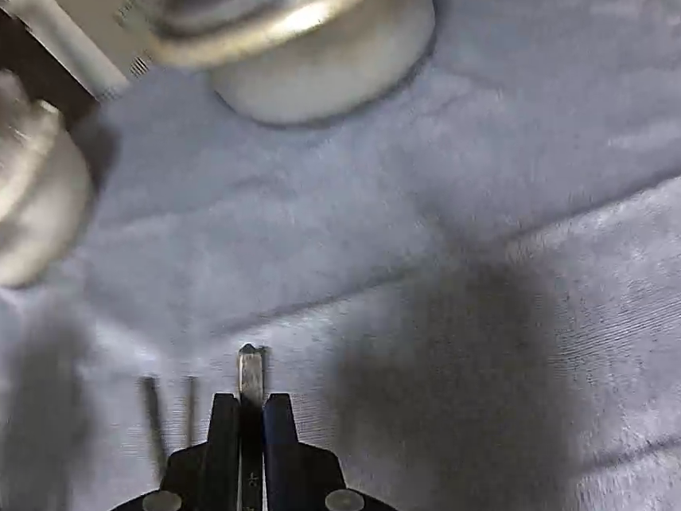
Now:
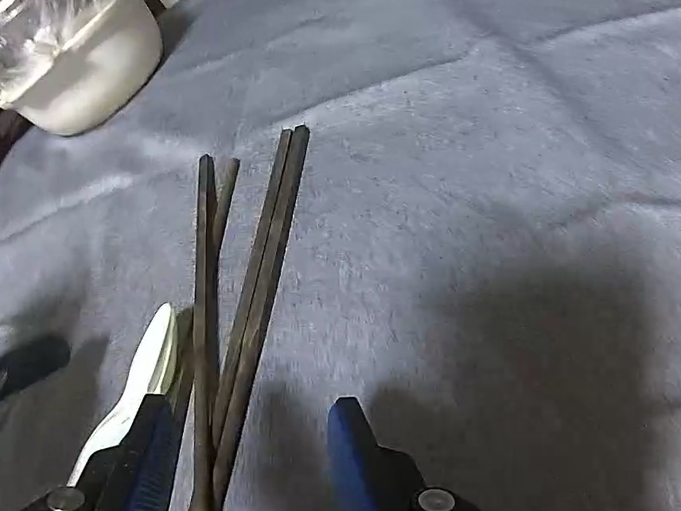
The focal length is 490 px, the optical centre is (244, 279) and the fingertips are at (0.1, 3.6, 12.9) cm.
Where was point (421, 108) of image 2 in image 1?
[382, 341]
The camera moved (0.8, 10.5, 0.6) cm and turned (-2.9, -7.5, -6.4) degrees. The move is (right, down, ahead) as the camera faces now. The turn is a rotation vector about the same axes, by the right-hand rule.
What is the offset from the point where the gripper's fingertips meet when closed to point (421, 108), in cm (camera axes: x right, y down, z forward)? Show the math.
Match in image 1: (382, 341)
Lens distortion: too large to triangulate
Depth: about 20.8 cm
Right of the camera: about 8.2 cm
Down from the camera: about -8.0 cm
Offset = (right, down, depth) - fingertips = (8.2, -8.0, 20.8) - (0.1, 3.6, 12.9) = (8.1, -11.6, 7.9) cm
Would the fingertips close on that exact spot? no
